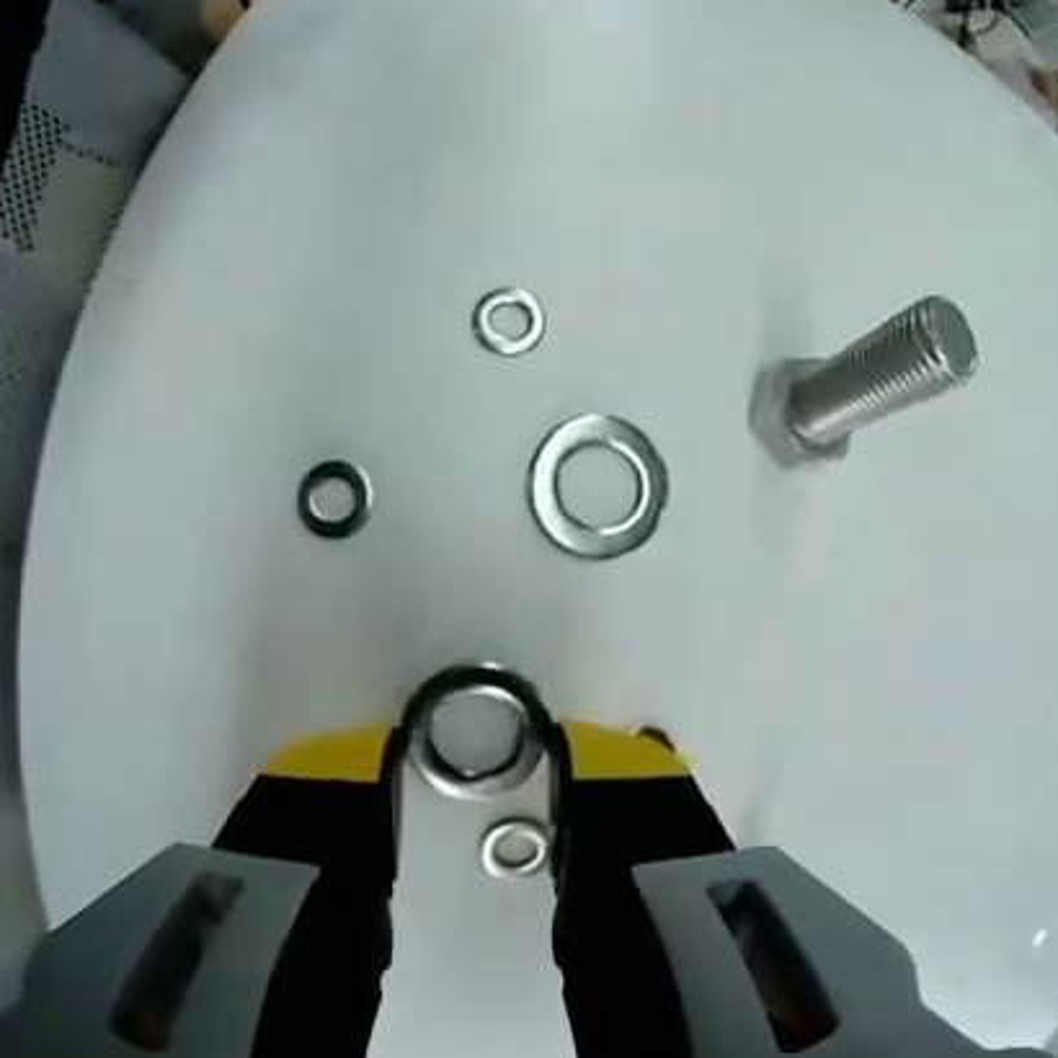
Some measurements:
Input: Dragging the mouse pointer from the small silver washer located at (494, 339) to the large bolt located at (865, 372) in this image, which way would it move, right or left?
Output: Right
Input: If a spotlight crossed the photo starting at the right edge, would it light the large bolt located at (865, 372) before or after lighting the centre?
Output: Before
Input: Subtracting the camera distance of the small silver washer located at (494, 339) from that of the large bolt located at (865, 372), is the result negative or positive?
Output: Negative
